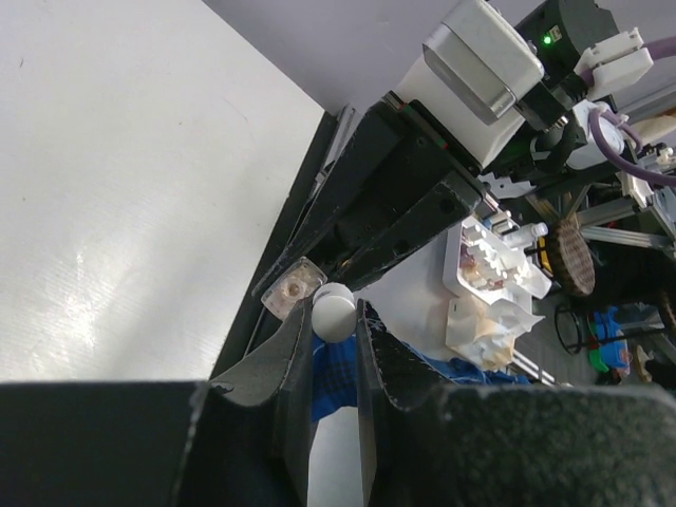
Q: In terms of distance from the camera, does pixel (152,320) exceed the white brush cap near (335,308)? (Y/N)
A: Y
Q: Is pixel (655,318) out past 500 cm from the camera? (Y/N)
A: N
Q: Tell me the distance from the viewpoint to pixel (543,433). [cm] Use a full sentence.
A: The camera sees pixel (543,433) at a depth of 3.2 cm.
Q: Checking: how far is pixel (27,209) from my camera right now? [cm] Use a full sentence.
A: In camera coordinates, pixel (27,209) has a depth of 42.0 cm.
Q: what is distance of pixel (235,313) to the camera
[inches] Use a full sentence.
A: The depth of pixel (235,313) is 21.2 in.
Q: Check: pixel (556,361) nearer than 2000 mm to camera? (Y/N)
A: N
